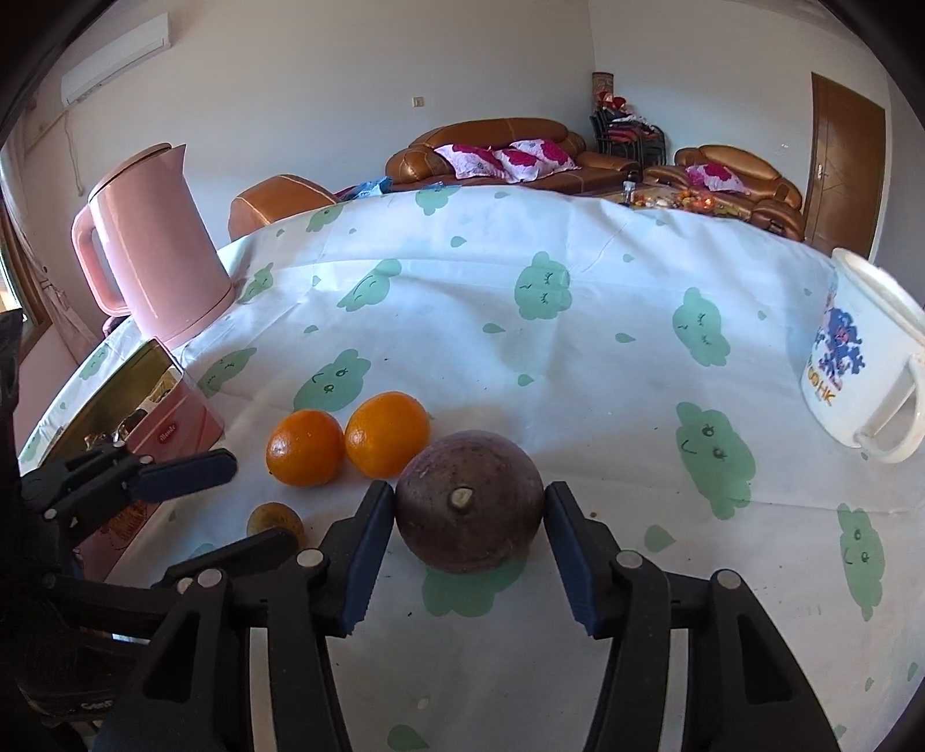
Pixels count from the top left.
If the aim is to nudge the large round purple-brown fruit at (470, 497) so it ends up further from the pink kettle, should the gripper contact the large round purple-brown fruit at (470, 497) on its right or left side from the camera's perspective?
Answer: Left.
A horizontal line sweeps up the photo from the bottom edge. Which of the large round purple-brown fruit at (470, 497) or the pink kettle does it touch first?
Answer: The large round purple-brown fruit.
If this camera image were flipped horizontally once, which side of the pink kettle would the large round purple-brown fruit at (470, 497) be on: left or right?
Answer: Left.
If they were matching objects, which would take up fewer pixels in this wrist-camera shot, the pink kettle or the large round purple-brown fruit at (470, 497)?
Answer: The pink kettle.
